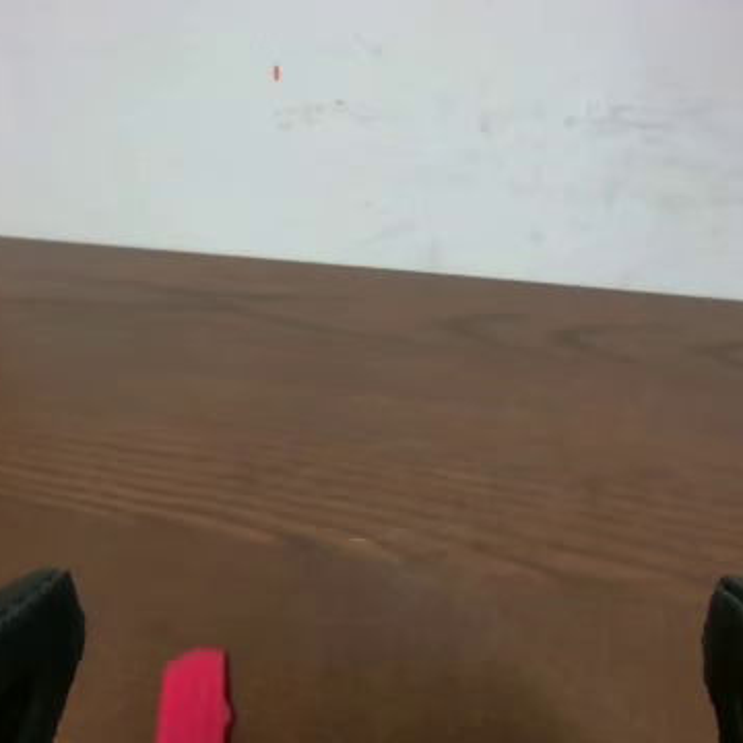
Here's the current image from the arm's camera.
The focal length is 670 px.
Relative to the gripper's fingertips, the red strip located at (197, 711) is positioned seven centimetres left, fifteen centimetres down and ten centimetres forward.
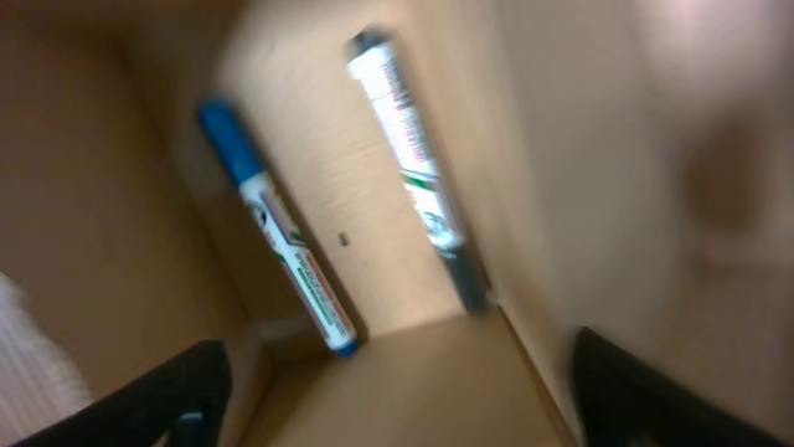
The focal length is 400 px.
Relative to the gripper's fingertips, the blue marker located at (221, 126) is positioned eight centimetres left, four centimetres up and eleven centimetres forward.
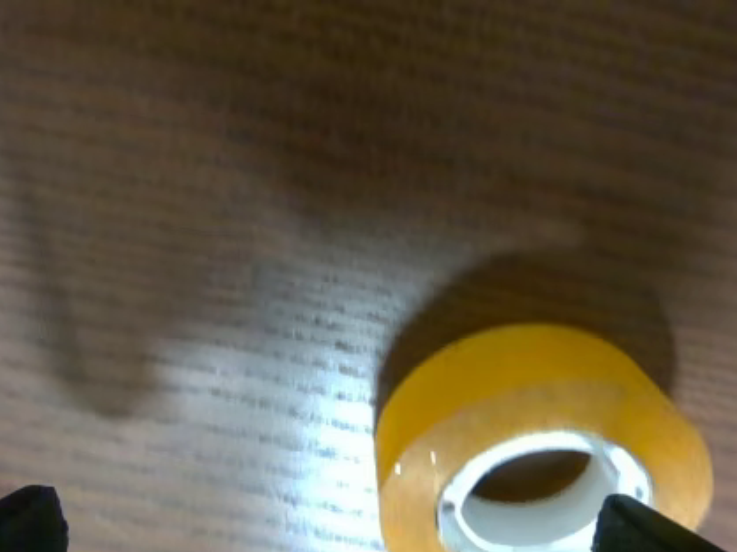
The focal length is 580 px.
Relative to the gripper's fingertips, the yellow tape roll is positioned three centimetres right, two centimetres up and zero centimetres forward.
